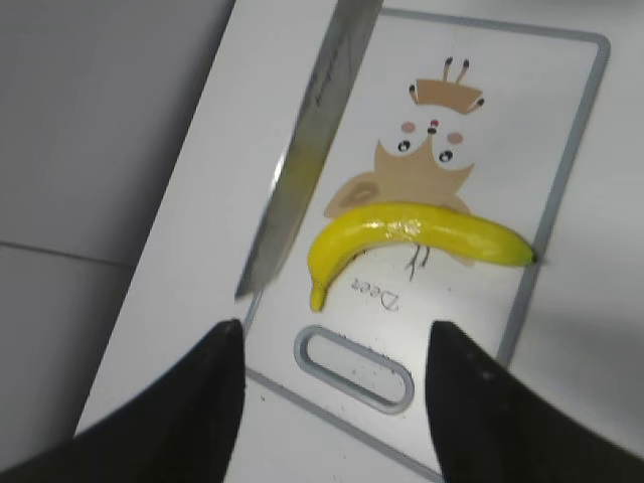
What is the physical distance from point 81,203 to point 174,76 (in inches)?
6.69

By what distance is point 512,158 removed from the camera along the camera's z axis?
0.398m

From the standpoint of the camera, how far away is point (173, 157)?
22.83 inches

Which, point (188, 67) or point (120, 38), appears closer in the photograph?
point (120, 38)

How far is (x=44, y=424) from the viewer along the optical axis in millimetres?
528

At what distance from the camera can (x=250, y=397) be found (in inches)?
17.77

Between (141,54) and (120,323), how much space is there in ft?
0.921

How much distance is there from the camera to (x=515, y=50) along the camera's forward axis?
0.415 m

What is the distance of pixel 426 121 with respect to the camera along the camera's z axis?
1.421 ft

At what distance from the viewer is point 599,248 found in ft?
1.201

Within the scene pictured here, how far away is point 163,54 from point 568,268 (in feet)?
1.447

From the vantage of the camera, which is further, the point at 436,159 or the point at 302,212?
the point at 302,212

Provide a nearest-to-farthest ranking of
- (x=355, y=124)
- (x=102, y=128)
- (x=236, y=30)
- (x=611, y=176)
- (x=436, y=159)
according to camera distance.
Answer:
(x=611, y=176), (x=436, y=159), (x=355, y=124), (x=102, y=128), (x=236, y=30)

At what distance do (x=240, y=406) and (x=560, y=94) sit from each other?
0.376 metres

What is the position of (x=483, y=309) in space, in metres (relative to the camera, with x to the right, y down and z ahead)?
(0.124, 0.066, 0.384)

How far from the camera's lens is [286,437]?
430 mm

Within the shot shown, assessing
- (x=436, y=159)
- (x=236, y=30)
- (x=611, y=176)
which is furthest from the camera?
(x=236, y=30)

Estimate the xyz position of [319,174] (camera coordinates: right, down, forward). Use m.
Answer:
(-0.003, -0.047, 0.469)

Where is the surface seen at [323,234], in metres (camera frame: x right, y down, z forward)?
(0.001, 0.009, 0.419)

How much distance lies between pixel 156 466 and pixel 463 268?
0.356m

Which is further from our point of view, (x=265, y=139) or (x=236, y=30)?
(x=236, y=30)

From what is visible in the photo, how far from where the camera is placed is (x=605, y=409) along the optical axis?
1.128 feet

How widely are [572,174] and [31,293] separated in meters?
0.490
